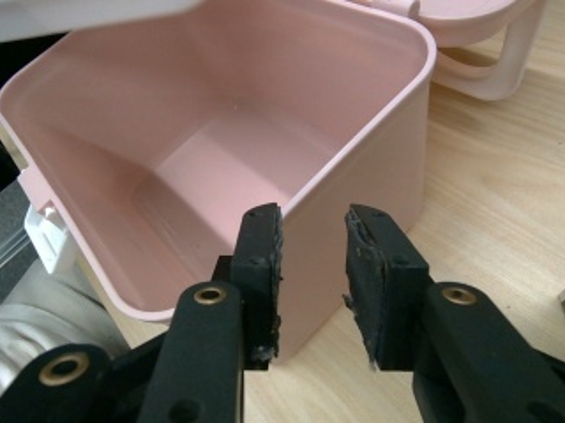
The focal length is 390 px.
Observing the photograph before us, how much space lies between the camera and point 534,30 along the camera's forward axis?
0.673 feet

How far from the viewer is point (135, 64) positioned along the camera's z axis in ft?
0.913

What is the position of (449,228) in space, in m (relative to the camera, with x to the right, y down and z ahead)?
(0.104, 0.010, 0.239)

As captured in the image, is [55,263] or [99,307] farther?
[99,307]

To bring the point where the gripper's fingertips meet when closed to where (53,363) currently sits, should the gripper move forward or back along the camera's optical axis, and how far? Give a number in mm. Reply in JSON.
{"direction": "back", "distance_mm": 54}

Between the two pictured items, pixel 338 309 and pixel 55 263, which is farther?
pixel 338 309

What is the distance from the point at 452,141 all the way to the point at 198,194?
19.6 cm

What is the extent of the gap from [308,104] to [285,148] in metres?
0.043

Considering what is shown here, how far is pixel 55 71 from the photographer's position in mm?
247

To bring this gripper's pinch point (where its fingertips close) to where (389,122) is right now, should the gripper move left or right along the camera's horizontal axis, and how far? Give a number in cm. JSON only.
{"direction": "right", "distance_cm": 2.8}

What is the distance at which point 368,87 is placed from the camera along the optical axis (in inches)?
8.15

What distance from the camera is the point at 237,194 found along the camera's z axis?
0.301m

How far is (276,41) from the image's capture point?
0.823 feet

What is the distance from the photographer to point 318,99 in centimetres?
26.3

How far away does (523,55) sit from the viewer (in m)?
0.217

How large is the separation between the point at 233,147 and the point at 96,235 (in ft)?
0.582

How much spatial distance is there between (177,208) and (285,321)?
0.162m

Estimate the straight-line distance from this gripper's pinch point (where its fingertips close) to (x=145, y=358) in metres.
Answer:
0.060

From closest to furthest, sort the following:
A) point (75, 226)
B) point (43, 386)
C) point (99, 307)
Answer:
point (43, 386), point (75, 226), point (99, 307)

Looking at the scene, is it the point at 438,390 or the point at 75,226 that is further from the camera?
the point at 75,226

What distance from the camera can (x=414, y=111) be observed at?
0.146 m

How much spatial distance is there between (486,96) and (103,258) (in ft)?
0.827

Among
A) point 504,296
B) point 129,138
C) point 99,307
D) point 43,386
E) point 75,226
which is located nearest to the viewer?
point 43,386

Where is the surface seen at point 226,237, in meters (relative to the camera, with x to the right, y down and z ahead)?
(-0.041, 0.019, 0.284)

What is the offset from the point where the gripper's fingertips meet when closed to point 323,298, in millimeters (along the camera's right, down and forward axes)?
(14, 40, 93)

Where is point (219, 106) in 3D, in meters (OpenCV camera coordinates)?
(-0.057, -0.095, 0.348)

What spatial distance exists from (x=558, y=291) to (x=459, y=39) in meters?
0.143
